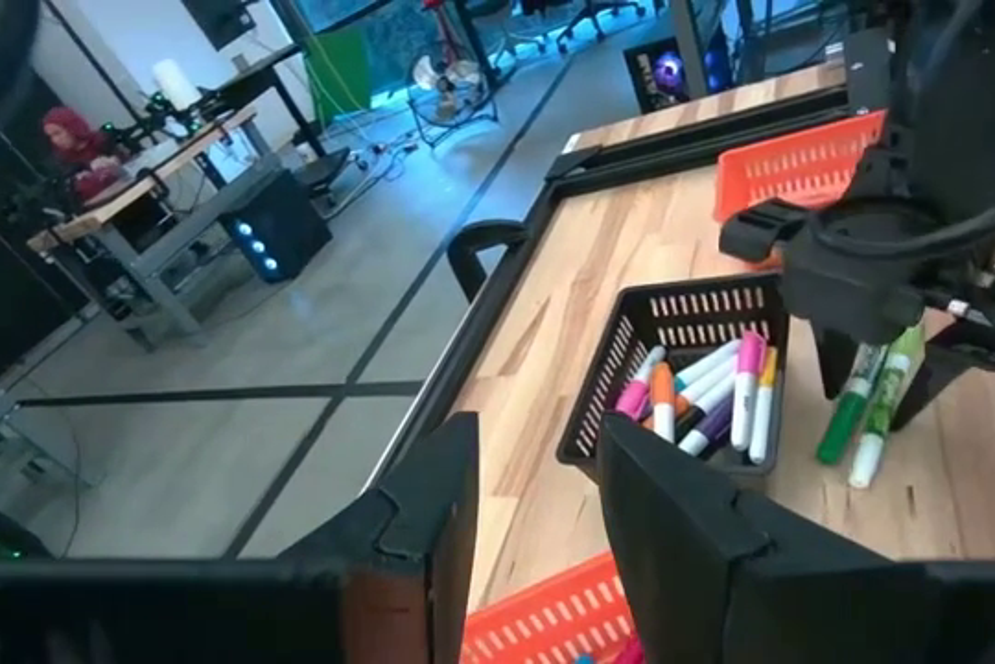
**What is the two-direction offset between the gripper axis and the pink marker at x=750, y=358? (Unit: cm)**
To line the gripper up with the pink marker at x=750, y=358 in its own frame, it should move 15.0 centimeters right and 8.0 centimeters down.

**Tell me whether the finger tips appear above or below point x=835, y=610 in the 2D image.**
The finger tips appear above point x=835, y=610 in the 2D image.

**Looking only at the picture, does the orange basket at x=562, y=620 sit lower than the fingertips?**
Yes.

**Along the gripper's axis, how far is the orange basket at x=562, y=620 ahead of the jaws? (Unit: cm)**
About 11.8 centimeters.

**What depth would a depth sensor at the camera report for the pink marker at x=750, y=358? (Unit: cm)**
The pink marker at x=750, y=358 sits about 36.2 centimeters away.

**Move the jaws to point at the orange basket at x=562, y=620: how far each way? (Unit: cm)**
Move 2.5 centimeters right and 16.2 centimeters down to align with the orange basket at x=562, y=620.

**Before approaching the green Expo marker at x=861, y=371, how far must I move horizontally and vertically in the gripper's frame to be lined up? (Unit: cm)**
To line the gripper up with the green Expo marker at x=861, y=371 in its own frame, it should move 19.4 centimeters right and 7.2 centimeters down.

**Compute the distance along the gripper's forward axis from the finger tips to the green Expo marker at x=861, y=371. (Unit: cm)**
20.2 centimeters forward.

